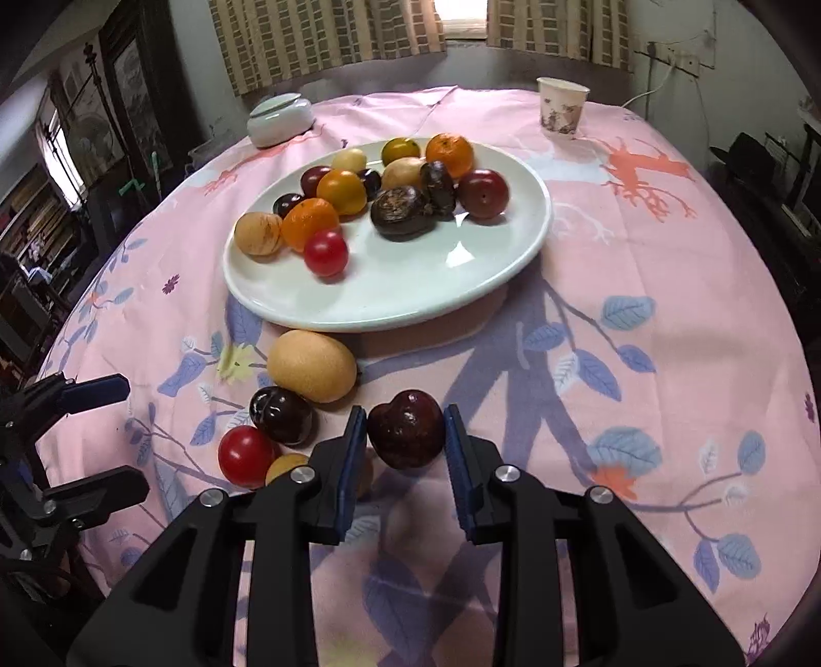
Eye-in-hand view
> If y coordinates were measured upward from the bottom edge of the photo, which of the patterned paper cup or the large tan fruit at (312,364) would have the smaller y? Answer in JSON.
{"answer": "the large tan fruit"}
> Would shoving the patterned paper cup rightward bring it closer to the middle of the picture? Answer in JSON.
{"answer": "no"}
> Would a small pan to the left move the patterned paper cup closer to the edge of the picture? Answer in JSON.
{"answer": "yes"}
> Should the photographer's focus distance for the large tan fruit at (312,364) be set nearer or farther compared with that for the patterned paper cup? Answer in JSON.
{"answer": "nearer"}
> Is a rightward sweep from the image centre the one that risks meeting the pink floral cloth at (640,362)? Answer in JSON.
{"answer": "yes"}
